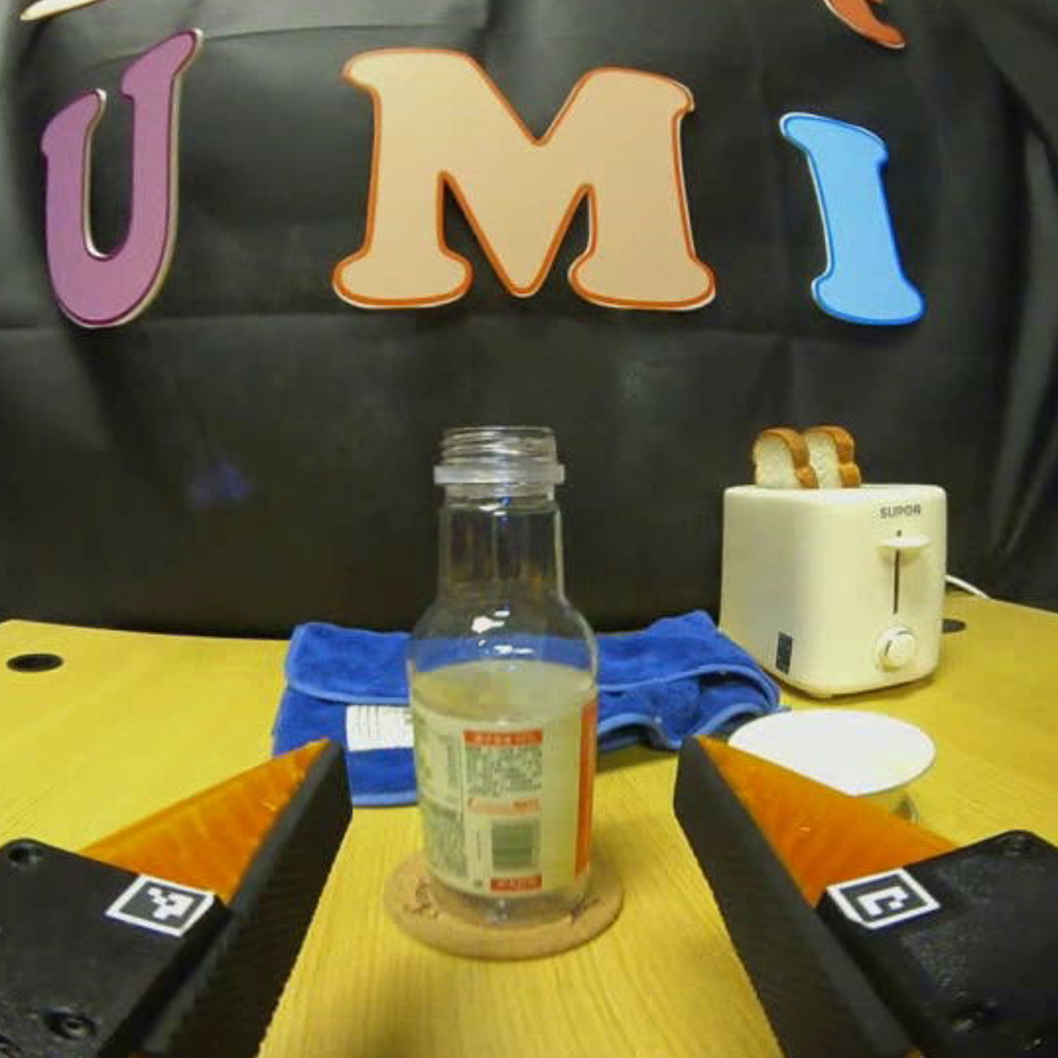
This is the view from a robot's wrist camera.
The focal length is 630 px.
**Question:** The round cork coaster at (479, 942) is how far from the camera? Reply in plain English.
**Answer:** 18.9 cm, roughly.

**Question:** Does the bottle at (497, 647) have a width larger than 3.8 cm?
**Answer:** yes

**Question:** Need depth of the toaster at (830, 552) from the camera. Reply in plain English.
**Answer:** Roughly 38.6 cm.

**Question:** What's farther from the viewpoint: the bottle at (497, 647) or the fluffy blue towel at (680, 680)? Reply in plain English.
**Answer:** The fluffy blue towel is further.

